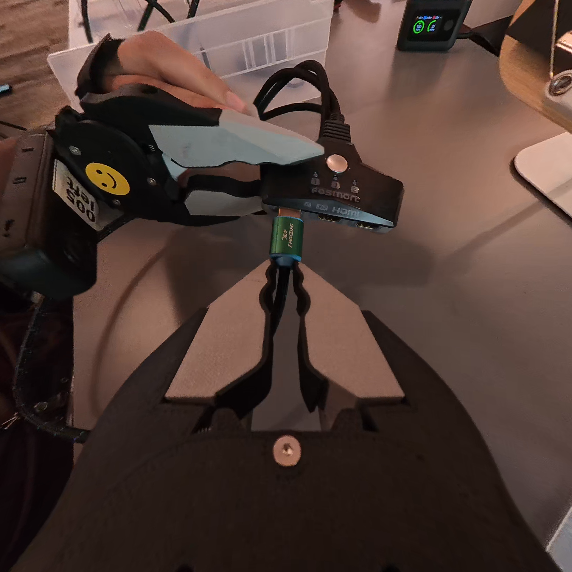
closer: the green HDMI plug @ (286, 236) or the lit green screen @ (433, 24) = green HDMI plug
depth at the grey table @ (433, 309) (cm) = 19.6
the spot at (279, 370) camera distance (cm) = 18.8
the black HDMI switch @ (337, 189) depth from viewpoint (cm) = 15.0
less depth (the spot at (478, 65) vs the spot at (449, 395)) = spot at (449, 395)
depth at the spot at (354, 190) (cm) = 15.2
